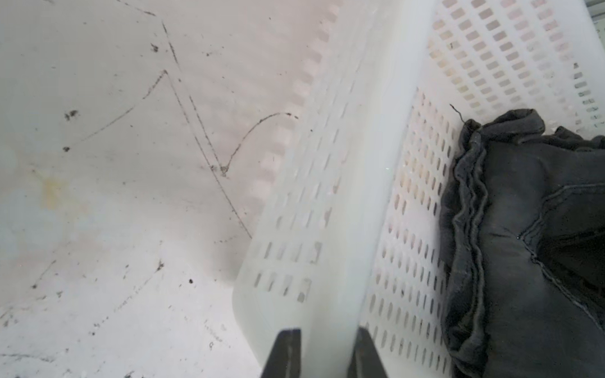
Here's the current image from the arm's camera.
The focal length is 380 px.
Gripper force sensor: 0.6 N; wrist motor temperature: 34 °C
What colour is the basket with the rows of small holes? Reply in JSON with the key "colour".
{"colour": "white"}
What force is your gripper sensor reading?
My gripper force sensor is reading 0.6 N.
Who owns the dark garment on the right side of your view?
I can't tell from the photo who owns it.
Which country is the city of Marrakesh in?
Marrakesh is in Morocco.
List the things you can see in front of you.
I can see a perforated plastic basket, folded dark fabric with stitched seams, a scuffed pale surface and the dark tips of my gripper.
Could you estimate how far the pants at 518,305 is from the camera? Give it in cm.
24.6
